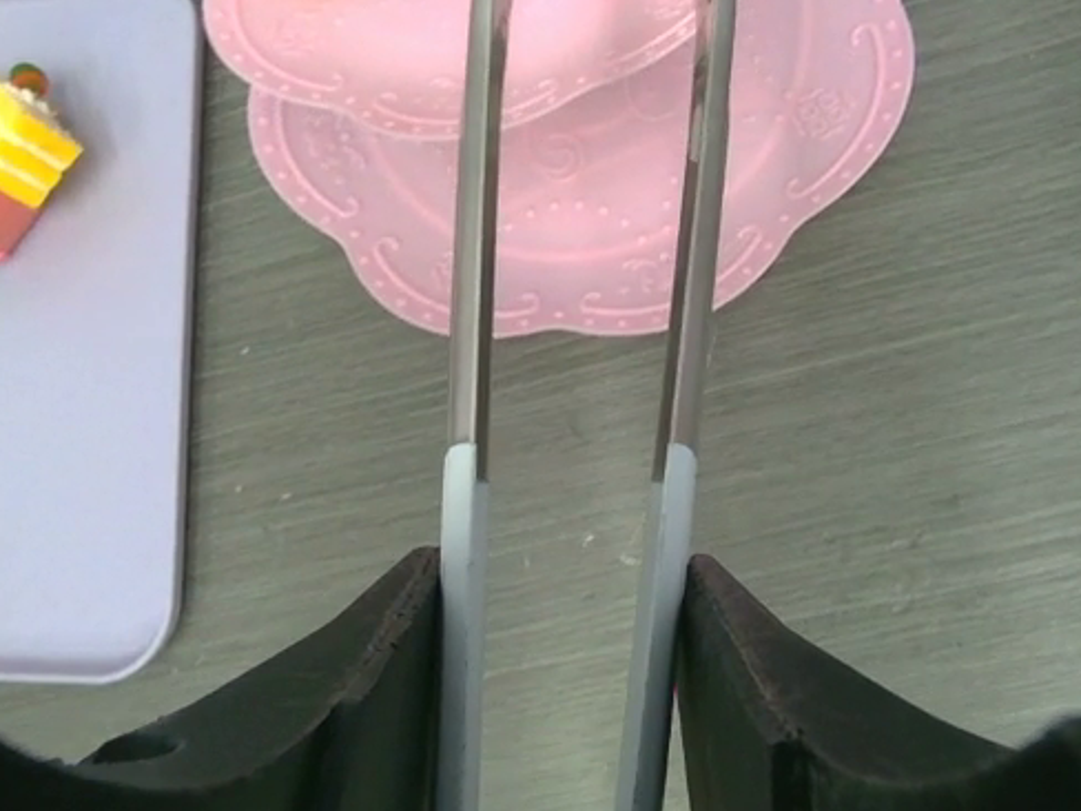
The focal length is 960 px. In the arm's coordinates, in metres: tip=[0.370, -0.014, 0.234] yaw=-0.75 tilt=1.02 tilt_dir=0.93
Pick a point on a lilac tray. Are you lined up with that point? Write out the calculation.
Lilac tray: at (5, 408)
Spot straight below the gripper: (673, 580)
Error right in the picture ≈ -0.288 m
Error up in the picture ≈ 0.076 m
Picture right, in the arm's axes = (cos(yaw), sin(yaw)) = (cos(-0.75), sin(-0.75)) = (0.732, -0.682)
Picture up, in the arm's axes = (-sin(yaw), cos(yaw)) = (0.682, 0.732)
Move = error right · picture right + error up · picture up = -0.288 · (0.732, -0.682) + 0.076 · (0.682, 0.732) = (-0.159, 0.252) m
Target = tip + move = (0.370, -0.014) + (-0.159, 0.252) = (0.211, 0.238) m
Length of the move = √((-0.159)² + 0.252²) = 0.298 m
Lined up (within 0.02 m)? 0.298 ≥ 0.02, so no
